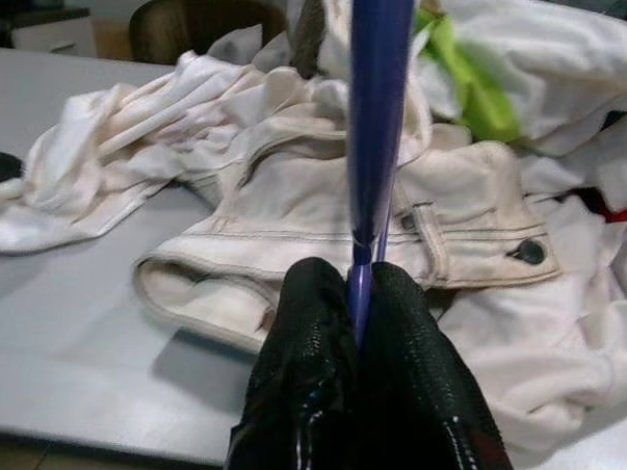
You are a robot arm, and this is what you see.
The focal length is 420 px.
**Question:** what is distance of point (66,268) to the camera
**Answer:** Approx. 284 millimetres.

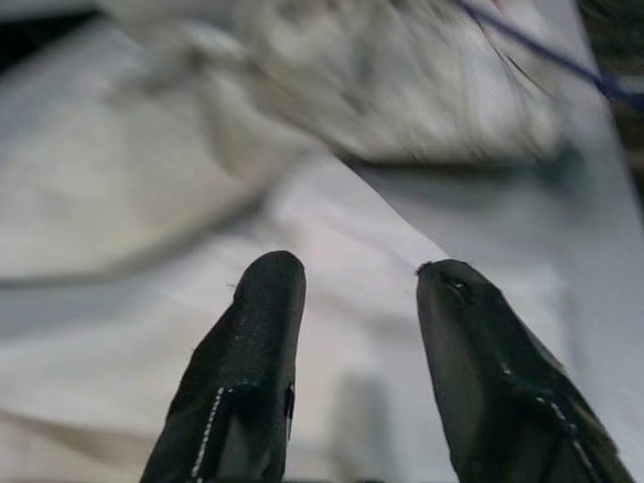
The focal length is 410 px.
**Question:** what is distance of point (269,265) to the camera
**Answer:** Approx. 88 millimetres.

